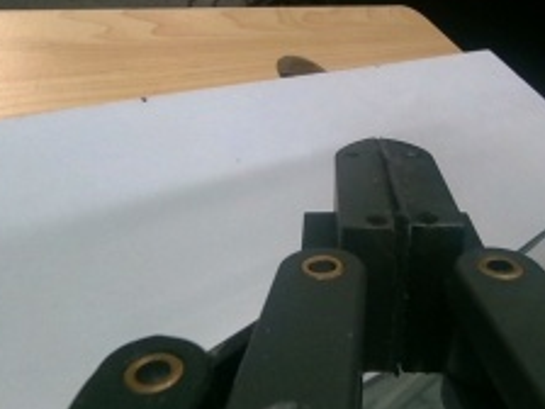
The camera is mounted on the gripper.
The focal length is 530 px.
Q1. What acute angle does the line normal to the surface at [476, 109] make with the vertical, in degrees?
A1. 4

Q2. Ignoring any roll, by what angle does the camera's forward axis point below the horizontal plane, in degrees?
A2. 43

